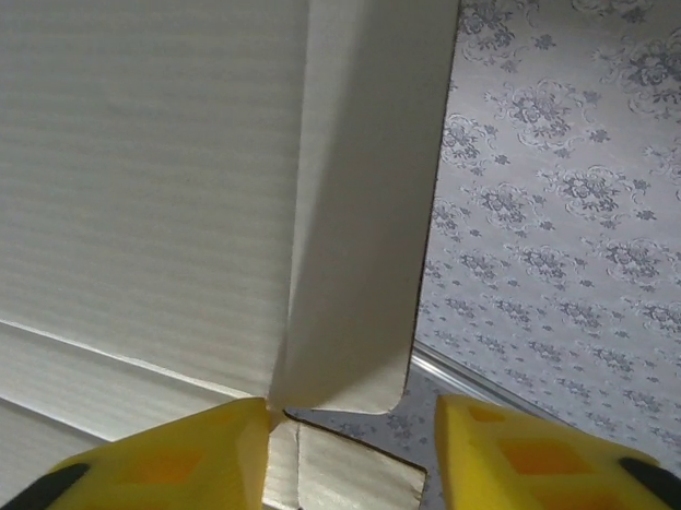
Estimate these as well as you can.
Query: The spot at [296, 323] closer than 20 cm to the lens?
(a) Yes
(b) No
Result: (a) Yes
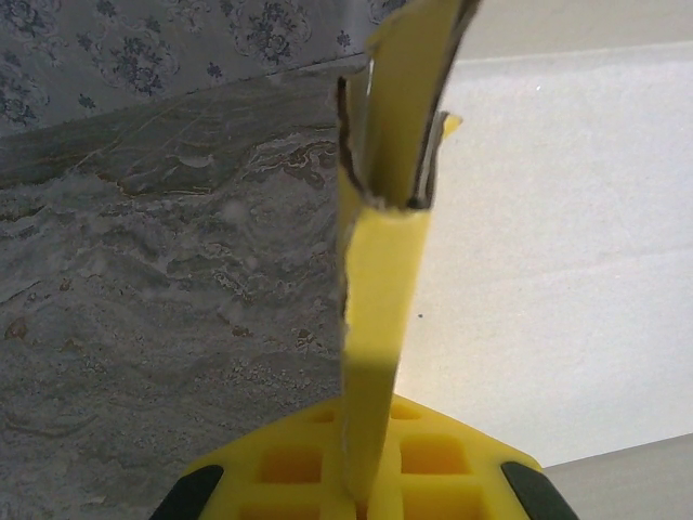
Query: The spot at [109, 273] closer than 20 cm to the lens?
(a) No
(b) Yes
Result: (a) No
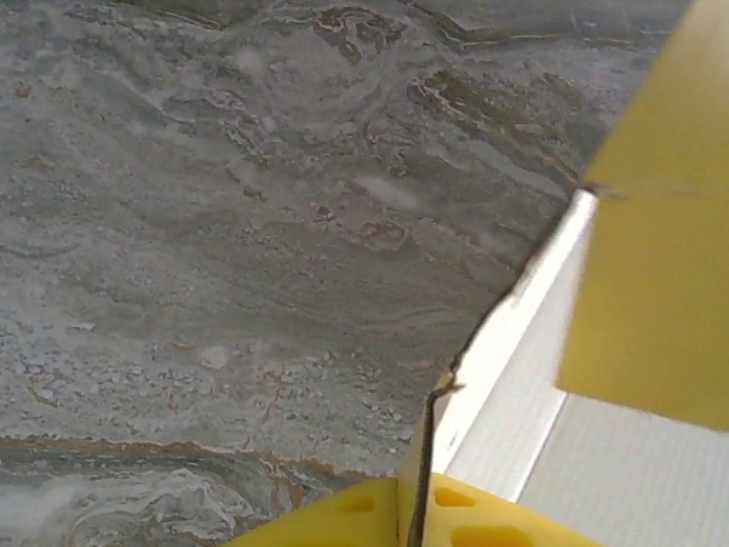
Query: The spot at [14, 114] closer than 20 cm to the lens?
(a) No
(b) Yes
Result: (a) No
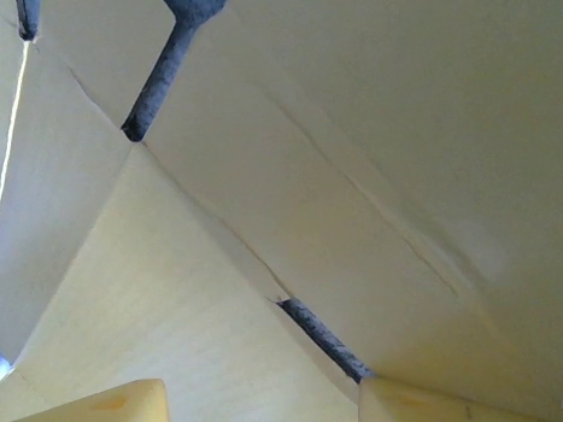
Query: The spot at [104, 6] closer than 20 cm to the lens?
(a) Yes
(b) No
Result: (a) Yes
